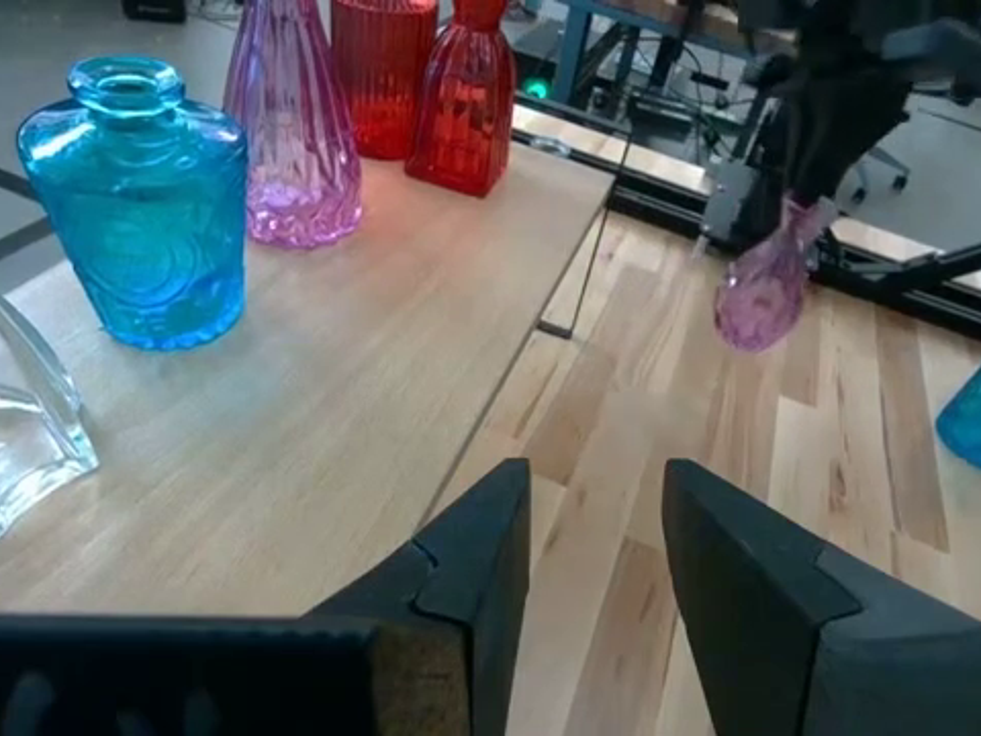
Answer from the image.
If the pink vase at pixel (757, 299)'s image x-coordinate (increasing rightward) were mistakenly reported using the red vase at pixel (466, 109)'s, would the value be too small or too large?
Answer: too small
Turning the picture a quarter turn counterclockwise, is the red vase at pixel (466, 109) then above or below the pink vase at pixel (757, 299)?
Answer: below
When handing tools across in bottom-to-top image order, which of the pink vase at pixel (757, 299) or the red vase at pixel (466, 109) passes over first?
Answer: the pink vase
